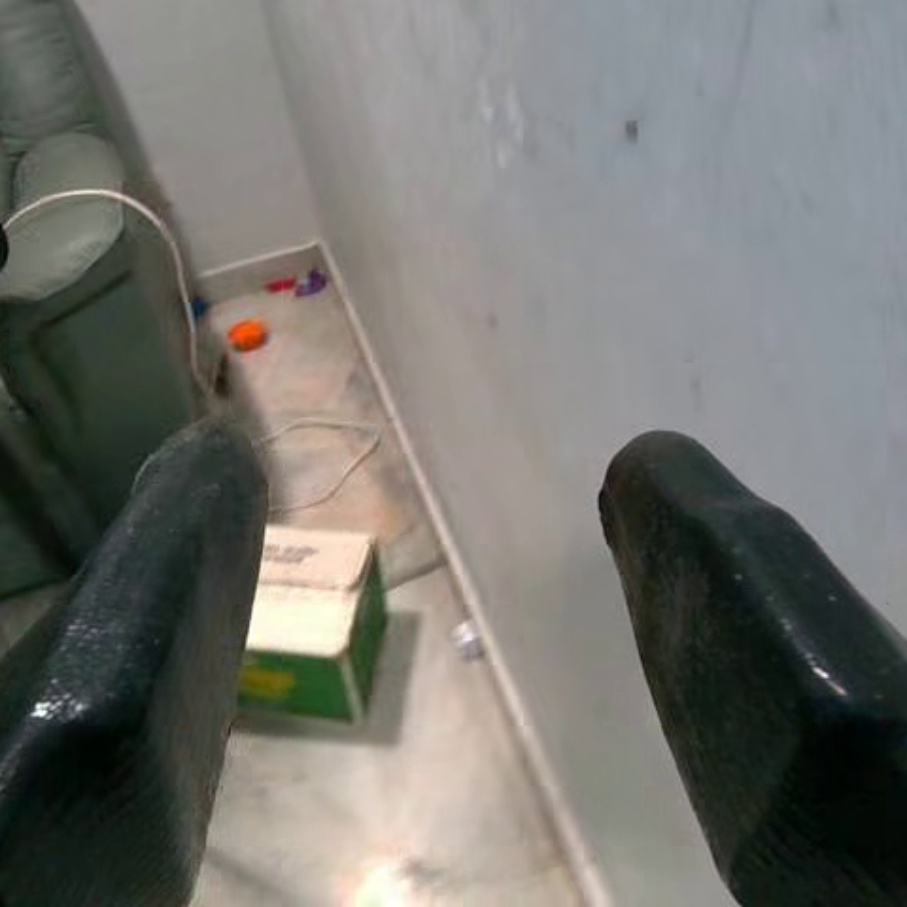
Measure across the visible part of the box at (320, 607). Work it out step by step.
Actual span ≈ 22.5 cm
Opposite edges: (301, 714), (334, 531)
Apparent span = √((334 − 301)² + (714 − 531)²) = 186 px
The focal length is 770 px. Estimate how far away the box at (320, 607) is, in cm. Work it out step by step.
Depth = focal length × actual span ÷ apparent span = 770 × 22.5 ÷ 186 = 93.1 cm
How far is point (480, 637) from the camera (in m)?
0.935
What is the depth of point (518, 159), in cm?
36.8
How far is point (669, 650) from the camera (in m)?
0.083
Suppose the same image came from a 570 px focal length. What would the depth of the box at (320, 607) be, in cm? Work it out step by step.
Depth = focal length × actual span ÷ apparent span = 570 × 22.5 ÷ 186 = 69.0 cm
